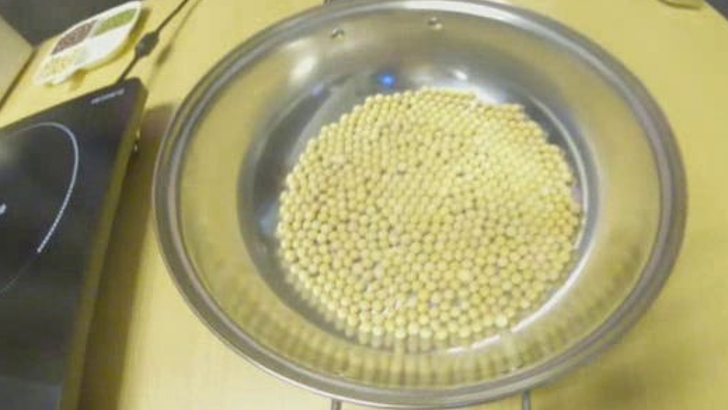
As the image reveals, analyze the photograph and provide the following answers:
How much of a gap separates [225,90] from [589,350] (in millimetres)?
251

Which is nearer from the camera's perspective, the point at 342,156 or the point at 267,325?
the point at 267,325

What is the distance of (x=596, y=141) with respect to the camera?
0.825 feet

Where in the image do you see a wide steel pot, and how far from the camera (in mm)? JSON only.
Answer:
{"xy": [204, 201], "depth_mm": 235}

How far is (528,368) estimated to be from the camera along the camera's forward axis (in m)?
0.164

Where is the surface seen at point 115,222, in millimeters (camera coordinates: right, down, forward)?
(-189, 12, 308)

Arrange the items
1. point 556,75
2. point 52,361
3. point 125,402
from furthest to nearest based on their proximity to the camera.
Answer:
point 556,75, point 125,402, point 52,361

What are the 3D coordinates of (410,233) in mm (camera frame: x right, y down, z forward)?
(28, 19, 264)

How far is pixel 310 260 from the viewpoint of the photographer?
260mm

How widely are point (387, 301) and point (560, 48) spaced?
0.212 m

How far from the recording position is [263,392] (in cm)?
22.6

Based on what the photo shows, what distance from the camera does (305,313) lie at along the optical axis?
0.771ft

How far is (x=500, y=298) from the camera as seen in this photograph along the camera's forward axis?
23.3 centimetres

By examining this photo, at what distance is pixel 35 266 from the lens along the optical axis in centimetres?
22.8

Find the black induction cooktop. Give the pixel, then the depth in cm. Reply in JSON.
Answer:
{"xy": [2, 260], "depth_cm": 23.3}

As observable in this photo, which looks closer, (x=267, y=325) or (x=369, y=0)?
(x=267, y=325)

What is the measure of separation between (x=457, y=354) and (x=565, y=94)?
196 millimetres

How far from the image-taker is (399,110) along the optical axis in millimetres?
316

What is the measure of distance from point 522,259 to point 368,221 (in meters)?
0.095
